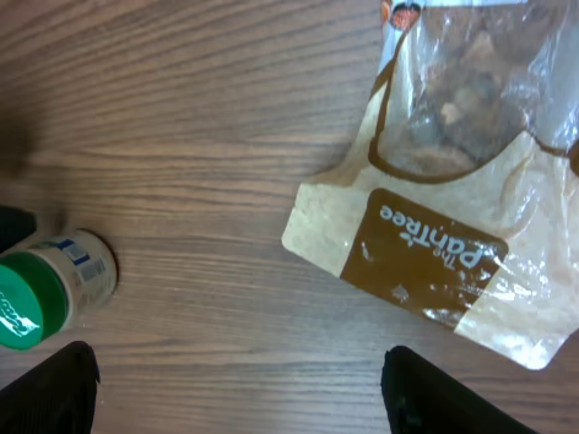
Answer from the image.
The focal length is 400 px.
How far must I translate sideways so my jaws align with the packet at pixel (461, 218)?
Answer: Right 103 mm
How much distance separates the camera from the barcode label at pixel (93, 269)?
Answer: 309 mm
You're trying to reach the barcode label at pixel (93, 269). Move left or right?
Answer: Left
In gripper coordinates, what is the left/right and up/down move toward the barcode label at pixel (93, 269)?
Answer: Left 122 mm; down 93 mm
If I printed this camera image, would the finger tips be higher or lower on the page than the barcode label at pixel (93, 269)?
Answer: Lower
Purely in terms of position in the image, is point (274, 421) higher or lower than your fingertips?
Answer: Lower
